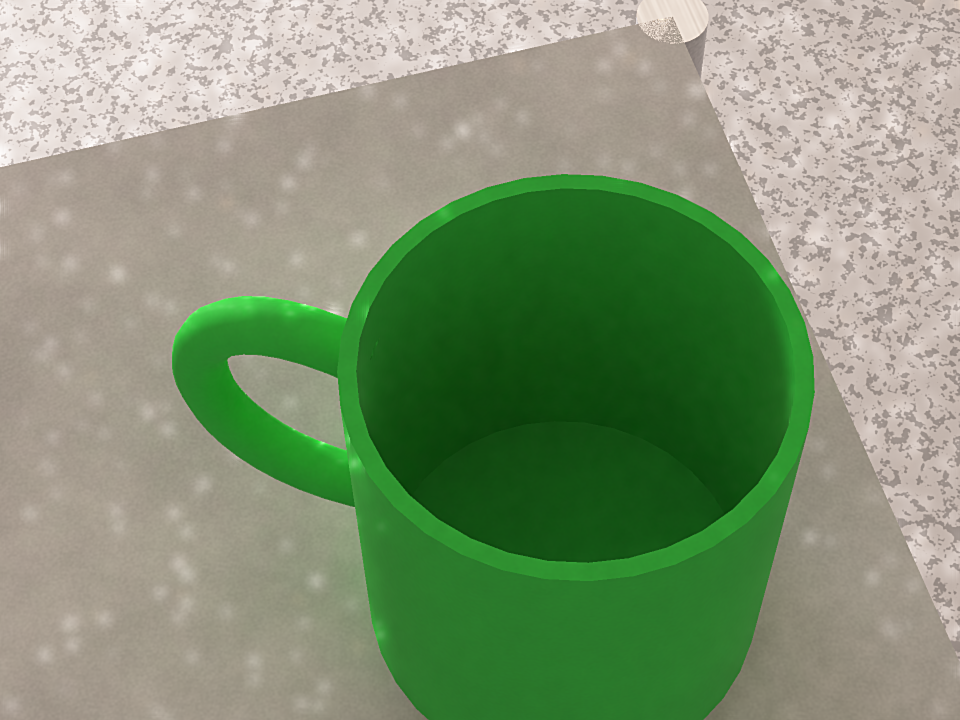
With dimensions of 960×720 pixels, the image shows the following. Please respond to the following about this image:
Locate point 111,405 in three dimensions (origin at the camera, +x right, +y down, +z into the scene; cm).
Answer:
(-7.6, 0.9, 39.6)

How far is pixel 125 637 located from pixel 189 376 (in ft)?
0.20

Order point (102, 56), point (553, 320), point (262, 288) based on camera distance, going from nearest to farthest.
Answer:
point (553, 320) < point (262, 288) < point (102, 56)

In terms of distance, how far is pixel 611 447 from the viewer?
1.262 ft

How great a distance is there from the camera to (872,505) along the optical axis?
38.2 cm

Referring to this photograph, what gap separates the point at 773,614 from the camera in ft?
1.21

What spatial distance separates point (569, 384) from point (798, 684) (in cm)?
7.2

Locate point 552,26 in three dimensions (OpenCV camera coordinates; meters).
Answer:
(0.049, -0.225, 1.300)

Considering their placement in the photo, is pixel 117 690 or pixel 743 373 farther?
pixel 117 690

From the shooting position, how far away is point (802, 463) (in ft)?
1.27

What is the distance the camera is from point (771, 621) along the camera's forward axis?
36.9 cm

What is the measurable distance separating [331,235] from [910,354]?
0.80 m

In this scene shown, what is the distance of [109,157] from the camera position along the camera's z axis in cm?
43.0

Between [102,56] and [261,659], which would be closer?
[261,659]

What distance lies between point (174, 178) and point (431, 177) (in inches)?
2.24

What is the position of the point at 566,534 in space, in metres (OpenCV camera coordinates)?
(0.017, 0.034, 0.375)

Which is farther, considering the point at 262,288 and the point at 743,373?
the point at 262,288

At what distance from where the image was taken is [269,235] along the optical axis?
418 mm

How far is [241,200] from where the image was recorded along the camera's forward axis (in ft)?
1.39

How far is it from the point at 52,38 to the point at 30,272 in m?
0.93

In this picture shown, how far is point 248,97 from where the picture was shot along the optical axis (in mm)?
1271

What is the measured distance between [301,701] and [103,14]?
40.18 inches

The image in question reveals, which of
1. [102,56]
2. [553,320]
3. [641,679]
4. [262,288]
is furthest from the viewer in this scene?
[102,56]
